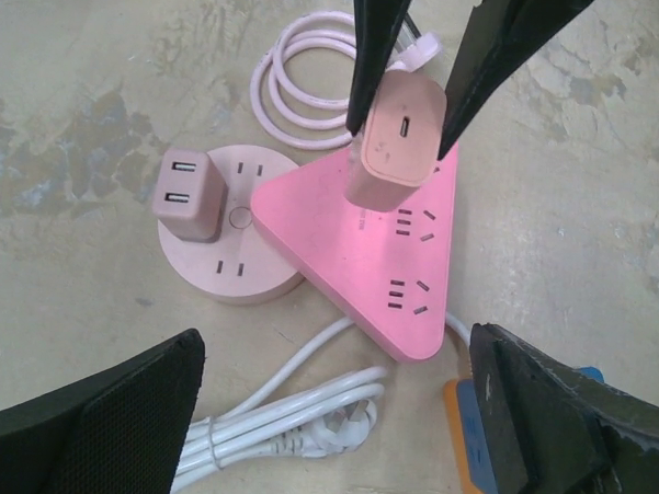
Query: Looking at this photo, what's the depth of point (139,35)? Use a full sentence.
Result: From where the picture was taken, point (139,35) is about 36.9 cm away.
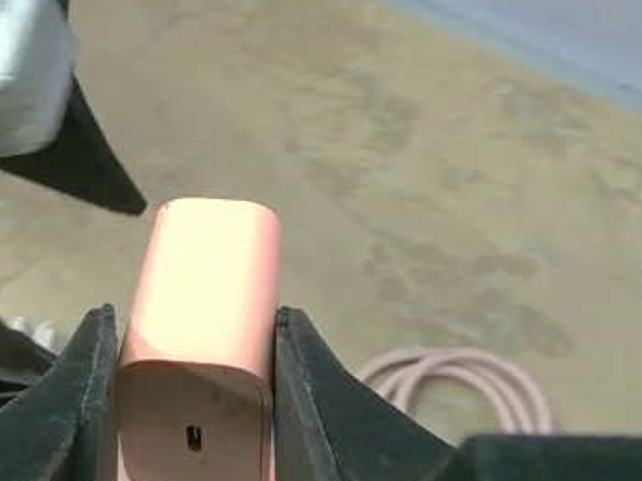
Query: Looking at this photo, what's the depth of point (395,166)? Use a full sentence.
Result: From where the picture was taken, point (395,166) is about 54.9 cm away.
